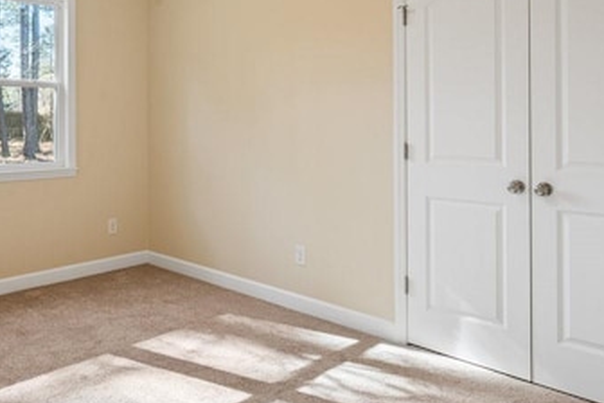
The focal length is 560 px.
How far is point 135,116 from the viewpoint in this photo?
474 cm

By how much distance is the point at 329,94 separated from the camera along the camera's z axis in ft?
11.8

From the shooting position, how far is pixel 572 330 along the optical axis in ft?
9.65

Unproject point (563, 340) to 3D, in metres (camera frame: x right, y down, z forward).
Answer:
(1.18, 0.62, 2.97)

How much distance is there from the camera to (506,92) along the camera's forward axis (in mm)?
2957

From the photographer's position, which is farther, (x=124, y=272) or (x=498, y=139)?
(x=124, y=272)

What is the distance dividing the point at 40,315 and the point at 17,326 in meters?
0.21

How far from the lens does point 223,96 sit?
13.8 ft

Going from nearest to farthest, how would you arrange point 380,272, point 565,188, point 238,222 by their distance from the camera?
1. point 565,188
2. point 380,272
3. point 238,222

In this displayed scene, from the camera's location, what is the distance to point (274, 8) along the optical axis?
380 cm

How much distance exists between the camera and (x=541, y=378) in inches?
120

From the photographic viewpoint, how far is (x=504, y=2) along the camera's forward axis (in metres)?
2.91

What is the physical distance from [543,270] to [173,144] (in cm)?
289

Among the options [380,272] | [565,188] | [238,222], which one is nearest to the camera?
[565,188]

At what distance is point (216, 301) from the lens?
4.04 m

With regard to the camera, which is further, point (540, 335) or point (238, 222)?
point (238, 222)

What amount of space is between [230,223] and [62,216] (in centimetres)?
137

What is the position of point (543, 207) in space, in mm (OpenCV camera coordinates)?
(1117, 10, 2938)

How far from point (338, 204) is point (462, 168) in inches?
32.7

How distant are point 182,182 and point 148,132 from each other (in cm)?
63

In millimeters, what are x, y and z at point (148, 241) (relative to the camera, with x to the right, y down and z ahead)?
(-1404, 368, 4964)

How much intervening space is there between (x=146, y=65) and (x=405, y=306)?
2953mm

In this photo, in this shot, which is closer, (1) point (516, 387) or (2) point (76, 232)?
(1) point (516, 387)
